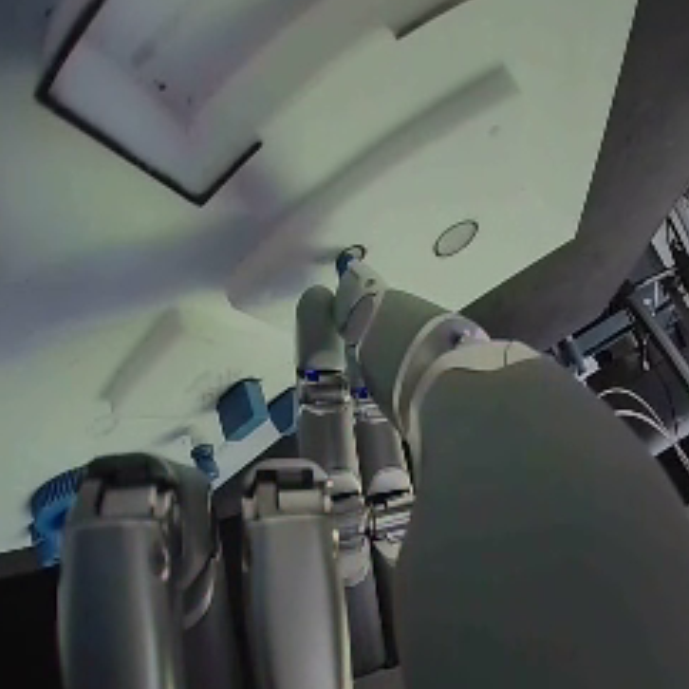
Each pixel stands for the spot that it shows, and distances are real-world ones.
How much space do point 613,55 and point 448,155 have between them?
0.073m

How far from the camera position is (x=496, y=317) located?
1.060 feet

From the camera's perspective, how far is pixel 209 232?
0.116 metres

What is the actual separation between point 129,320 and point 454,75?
0.393 ft

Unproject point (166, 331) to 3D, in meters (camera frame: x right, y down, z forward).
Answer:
(-0.066, -0.006, 0.140)

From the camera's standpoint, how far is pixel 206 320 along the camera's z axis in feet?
0.480

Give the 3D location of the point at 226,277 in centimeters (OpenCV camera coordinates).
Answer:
(-4.1, -1.9, 13.5)

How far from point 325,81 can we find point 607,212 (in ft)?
0.804

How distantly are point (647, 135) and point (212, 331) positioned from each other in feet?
0.768

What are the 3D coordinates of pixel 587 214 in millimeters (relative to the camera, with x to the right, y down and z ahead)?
(160, -79, 224)

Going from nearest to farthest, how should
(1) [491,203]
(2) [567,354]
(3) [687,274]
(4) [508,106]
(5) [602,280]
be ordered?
(4) [508,106]
(1) [491,203]
(5) [602,280]
(3) [687,274]
(2) [567,354]

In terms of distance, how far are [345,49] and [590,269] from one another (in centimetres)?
34.8

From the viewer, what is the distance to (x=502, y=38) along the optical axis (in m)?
0.096

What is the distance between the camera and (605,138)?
15.6 cm

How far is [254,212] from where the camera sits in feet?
0.389

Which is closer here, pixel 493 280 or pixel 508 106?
pixel 508 106

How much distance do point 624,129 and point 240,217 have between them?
18.2 cm

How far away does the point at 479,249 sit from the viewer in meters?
0.196

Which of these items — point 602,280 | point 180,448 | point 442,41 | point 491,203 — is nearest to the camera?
point 442,41

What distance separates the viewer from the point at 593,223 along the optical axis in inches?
9.43

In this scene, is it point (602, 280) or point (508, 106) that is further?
point (602, 280)

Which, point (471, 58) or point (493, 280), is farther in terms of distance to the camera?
point (493, 280)

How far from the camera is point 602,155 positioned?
0.167 metres
